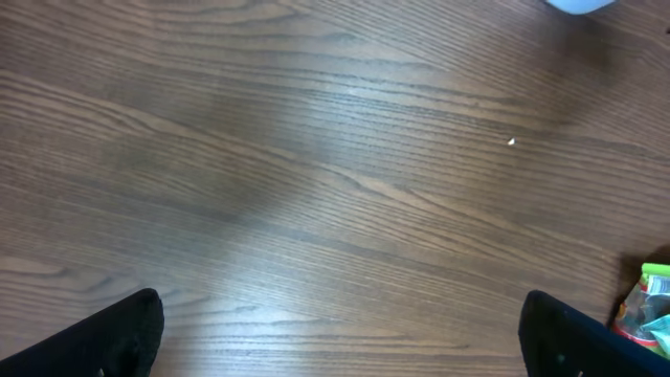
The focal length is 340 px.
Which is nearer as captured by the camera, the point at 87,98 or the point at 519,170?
the point at 87,98

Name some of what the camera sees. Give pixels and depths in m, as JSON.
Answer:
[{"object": "green packet", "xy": [651, 298], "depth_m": 0.384}]

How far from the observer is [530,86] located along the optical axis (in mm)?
344

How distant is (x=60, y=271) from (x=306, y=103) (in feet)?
0.916

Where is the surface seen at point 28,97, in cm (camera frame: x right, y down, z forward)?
(-25.5, -7.6, 27.9)

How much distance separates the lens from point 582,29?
33.9 cm

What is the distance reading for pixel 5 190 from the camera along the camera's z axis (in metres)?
0.292

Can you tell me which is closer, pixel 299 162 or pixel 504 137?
pixel 299 162

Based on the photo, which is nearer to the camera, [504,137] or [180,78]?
[180,78]

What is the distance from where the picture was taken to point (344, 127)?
325mm

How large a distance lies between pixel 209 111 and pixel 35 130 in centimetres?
14.5

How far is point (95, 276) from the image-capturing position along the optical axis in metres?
0.322

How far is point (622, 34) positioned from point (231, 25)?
0.388m

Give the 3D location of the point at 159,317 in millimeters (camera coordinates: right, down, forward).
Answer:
(-50, 36, 96)

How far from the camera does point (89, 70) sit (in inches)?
11.05

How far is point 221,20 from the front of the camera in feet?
0.943

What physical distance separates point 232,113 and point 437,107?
19.5 centimetres

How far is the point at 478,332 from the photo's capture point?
0.408 metres
